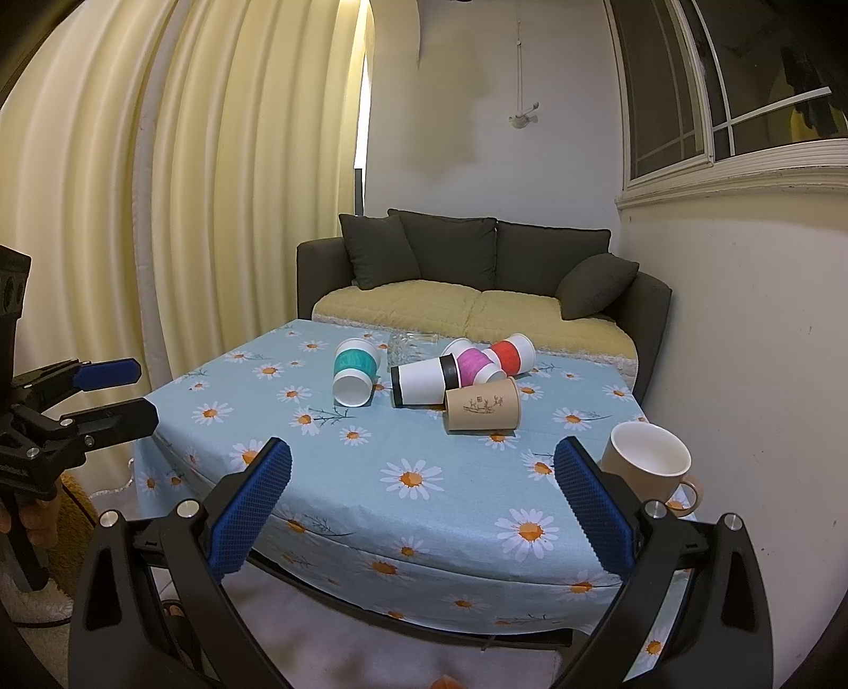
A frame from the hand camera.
Measure longest side of the brown cup at (490, 405).
[A] 44 millimeters
[B] 91 millimeters

[B] 91 millimeters

Looking at the brown cup at (490, 405), how wide is it?
[A] 57 millimeters
[B] 35 millimeters

[A] 57 millimeters

